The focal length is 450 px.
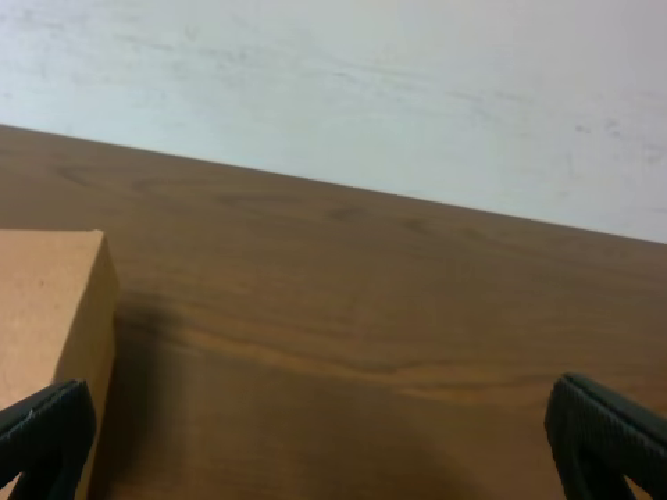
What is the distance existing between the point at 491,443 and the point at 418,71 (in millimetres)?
421

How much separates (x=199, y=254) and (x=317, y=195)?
0.205m

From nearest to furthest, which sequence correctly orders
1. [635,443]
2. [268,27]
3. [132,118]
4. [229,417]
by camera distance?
[635,443], [229,417], [268,27], [132,118]

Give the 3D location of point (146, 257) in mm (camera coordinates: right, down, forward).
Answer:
(-174, 7, 408)

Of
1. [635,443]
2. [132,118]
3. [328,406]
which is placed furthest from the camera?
[132,118]

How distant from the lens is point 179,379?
300 millimetres

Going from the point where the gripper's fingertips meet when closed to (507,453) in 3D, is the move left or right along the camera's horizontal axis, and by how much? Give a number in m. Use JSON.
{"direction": "right", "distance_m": 0.120}

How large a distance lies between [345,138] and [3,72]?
0.457 metres

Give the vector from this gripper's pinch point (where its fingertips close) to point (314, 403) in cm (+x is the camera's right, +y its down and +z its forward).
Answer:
(-0.7, 7.0, 21.1)

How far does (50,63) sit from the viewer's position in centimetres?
54.9

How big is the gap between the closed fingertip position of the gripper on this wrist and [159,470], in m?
0.197

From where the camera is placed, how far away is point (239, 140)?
591 mm

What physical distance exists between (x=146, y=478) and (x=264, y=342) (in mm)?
128

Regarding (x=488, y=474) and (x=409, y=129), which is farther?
(x=409, y=129)

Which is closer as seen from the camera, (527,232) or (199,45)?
(199,45)

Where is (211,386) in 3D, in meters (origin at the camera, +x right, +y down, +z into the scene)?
(-0.082, 0.092, 0.300)

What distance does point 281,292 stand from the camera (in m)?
0.401

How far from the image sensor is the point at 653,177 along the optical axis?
61.3 cm

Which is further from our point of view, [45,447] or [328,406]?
[328,406]

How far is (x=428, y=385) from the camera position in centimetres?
34.0

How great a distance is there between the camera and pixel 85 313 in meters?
0.206

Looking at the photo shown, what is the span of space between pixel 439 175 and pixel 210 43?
1.104ft

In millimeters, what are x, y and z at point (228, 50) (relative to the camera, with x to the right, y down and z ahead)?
(-127, -242, 536)

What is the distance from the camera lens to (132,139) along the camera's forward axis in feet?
1.955

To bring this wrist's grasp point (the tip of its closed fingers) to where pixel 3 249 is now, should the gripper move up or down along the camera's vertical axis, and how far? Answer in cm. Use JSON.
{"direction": "up", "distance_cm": 3.5}

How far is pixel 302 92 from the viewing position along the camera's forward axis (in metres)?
0.559

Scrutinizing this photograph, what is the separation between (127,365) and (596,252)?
56.4 cm
